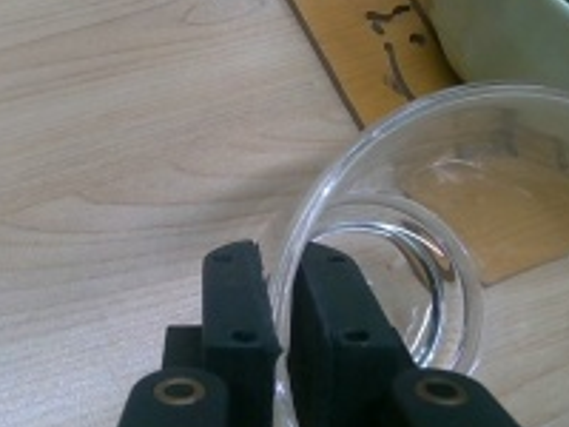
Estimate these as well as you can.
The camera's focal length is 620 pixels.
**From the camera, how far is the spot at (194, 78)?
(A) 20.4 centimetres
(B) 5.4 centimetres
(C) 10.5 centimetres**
A

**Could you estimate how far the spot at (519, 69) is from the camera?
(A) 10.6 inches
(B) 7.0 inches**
B

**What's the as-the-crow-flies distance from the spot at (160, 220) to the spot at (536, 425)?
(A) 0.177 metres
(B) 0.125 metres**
B

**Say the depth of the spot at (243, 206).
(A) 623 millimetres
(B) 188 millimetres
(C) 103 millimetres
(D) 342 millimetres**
B

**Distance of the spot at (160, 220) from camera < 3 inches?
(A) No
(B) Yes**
A

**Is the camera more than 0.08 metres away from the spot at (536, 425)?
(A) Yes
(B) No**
A

